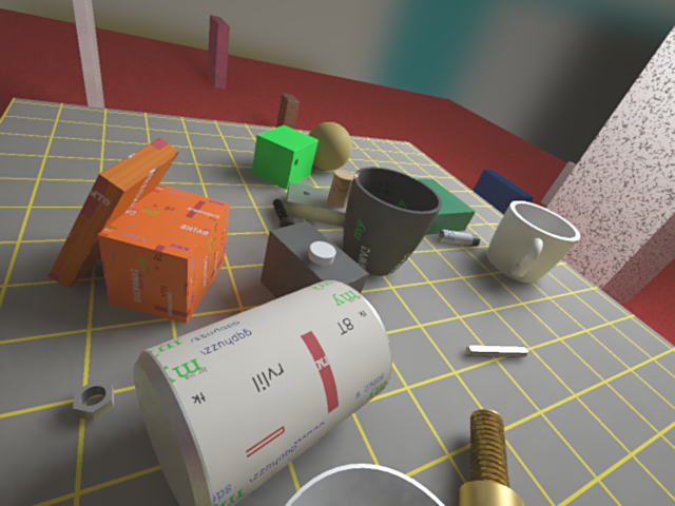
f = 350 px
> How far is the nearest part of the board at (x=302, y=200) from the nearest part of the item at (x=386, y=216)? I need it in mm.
13
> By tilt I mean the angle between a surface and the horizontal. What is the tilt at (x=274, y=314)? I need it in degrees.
20
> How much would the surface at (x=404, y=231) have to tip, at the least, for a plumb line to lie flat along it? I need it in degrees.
3
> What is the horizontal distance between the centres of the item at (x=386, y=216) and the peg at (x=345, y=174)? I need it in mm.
75
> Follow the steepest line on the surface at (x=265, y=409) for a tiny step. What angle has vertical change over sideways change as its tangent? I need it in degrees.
39
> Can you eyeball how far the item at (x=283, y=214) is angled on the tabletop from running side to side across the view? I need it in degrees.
69
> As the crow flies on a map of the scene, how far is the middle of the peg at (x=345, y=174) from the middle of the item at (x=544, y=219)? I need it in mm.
225
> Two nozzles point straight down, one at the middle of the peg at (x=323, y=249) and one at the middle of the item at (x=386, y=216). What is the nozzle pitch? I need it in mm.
105
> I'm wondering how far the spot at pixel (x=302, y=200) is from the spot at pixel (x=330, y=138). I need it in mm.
123
